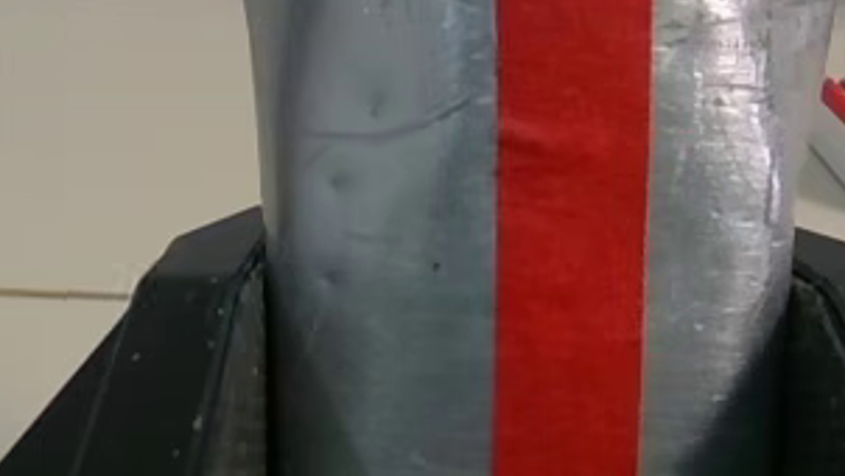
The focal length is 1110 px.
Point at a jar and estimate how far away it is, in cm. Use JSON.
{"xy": [533, 119], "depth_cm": 6.9}
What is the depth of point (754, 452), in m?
0.076
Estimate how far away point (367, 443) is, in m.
0.074
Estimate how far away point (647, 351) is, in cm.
7.1
